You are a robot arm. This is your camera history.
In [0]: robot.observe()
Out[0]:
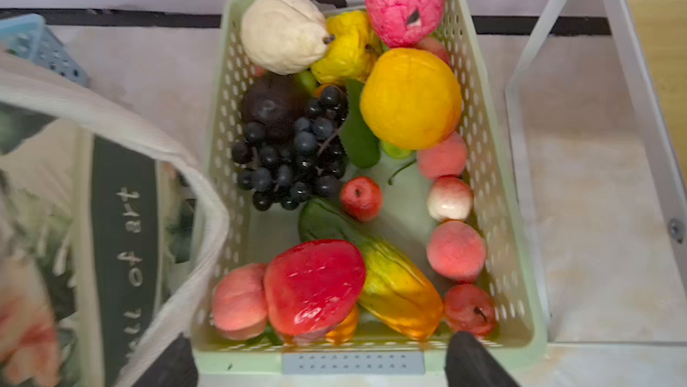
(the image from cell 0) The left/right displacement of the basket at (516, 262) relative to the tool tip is 11.7 centimeters to the right.
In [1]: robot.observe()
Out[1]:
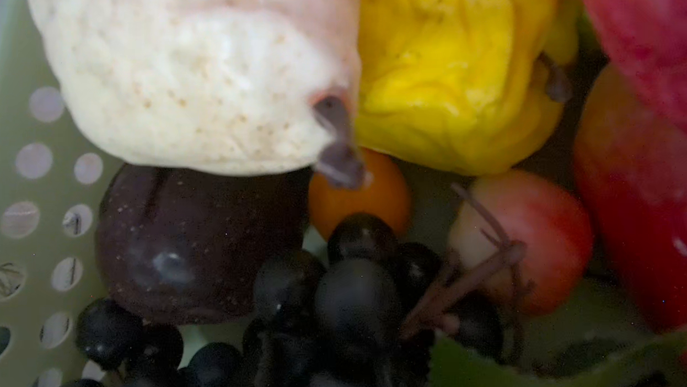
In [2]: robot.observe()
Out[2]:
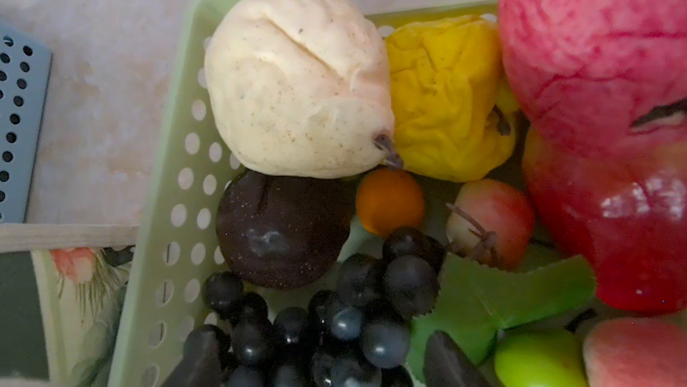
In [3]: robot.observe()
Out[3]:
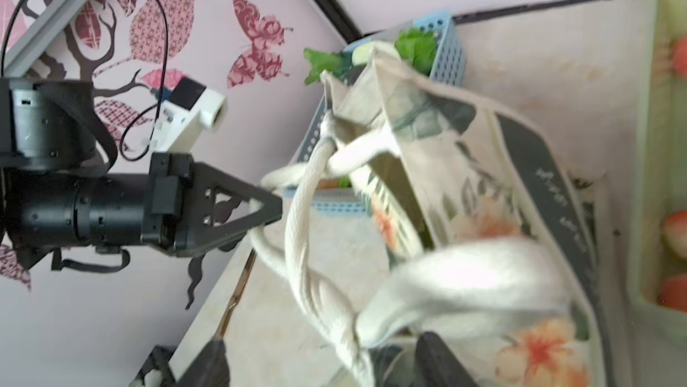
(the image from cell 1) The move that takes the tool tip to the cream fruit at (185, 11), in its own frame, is 1.9 centimeters to the left, 7.9 centimeters up and 0.5 centimeters back.
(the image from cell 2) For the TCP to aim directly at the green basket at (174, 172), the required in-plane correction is 6.2 centimeters to the left and 0.4 centimeters up.
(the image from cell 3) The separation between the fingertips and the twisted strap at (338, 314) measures 9.1 centimeters.
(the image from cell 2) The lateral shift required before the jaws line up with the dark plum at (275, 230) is 1.7 centimeters to the left.
